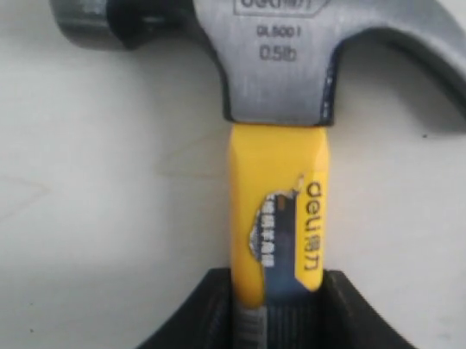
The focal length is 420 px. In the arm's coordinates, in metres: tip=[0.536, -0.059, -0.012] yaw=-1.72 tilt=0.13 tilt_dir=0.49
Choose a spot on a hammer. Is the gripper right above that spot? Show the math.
Hammer: pixel (274, 49)
Going straight down, the gripper lands at: (280, 300)
Offset right in the picture ≈ -0.001 m
Offset up in the picture ≈ 0.067 m
Picture right, in the arm's axes = (cos(yaw), sin(yaw)) = (cos(-1.72), sin(-1.72)) = (-0.149, -0.989)
Picture up, in the arm's axes = (-sin(yaw), cos(yaw)) = (0.989, -0.149)
Move = offset right * picture right + offset up * picture up = -0.001 * (-0.149, -0.989) + 0.067 * (0.989, -0.149) = (0.066, -0.009) m
New position = tip + move = (0.536, -0.059) + (0.066, -0.009) = (0.602, -0.068) m
Distance to move = sqrt(0.066^2 + (-0.009)^2) = 0.067 m
Lined up (within 0.02 m)? 0.067 >= 0.02, so no
